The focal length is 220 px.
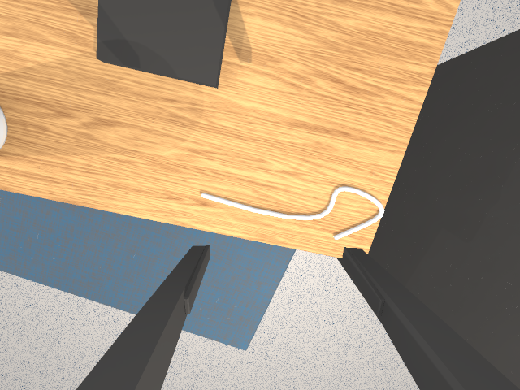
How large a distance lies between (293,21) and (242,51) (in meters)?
0.05

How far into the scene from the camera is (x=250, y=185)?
225 mm

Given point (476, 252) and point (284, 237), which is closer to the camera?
point (284, 237)

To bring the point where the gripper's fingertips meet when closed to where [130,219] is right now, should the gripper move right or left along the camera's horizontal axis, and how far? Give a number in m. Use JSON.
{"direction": "left", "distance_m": 0.146}

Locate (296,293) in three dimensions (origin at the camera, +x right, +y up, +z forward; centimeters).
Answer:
(18.7, -51.2, 114.1)

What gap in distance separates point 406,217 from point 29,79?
671 mm

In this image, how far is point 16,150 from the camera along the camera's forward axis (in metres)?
0.21

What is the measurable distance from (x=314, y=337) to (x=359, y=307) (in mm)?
299

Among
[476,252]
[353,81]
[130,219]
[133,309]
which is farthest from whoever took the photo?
[476,252]

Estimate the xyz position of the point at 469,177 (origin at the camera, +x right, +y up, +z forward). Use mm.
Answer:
(399, 33, 418)

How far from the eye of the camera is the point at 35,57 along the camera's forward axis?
0.645ft

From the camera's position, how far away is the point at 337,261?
1101mm

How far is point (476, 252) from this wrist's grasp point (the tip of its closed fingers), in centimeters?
43.3

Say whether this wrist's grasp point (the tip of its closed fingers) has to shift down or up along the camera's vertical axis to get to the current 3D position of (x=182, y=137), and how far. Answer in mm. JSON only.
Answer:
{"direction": "up", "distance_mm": 83}

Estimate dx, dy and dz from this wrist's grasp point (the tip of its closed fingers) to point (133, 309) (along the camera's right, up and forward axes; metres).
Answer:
(-0.157, -0.107, 0.152)

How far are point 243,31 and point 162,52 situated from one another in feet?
0.24

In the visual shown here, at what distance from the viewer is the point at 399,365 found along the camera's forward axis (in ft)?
4.12

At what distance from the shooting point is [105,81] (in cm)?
20.1

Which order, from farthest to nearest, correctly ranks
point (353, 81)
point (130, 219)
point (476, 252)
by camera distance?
point (476, 252)
point (130, 219)
point (353, 81)

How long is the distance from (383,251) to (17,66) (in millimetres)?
692

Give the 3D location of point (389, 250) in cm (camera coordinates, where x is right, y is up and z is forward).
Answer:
(31.8, -13.7, 54.3)

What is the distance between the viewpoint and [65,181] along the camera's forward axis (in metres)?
0.22

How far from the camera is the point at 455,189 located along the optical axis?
43.8cm

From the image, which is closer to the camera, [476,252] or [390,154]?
[390,154]

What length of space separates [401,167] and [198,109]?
24.09 inches

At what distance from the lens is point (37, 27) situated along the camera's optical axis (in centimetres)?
19.1

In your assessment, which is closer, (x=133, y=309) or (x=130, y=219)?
(x=130, y=219)
